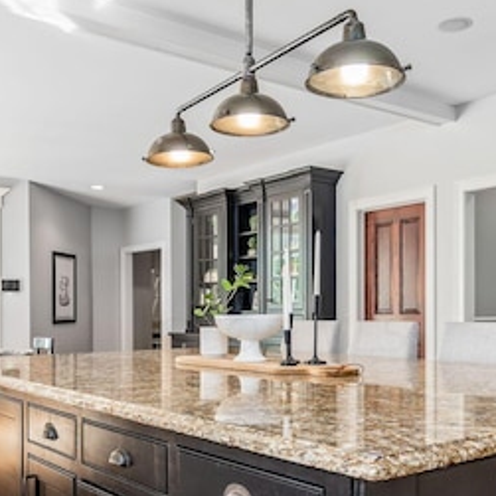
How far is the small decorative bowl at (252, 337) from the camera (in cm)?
227.1
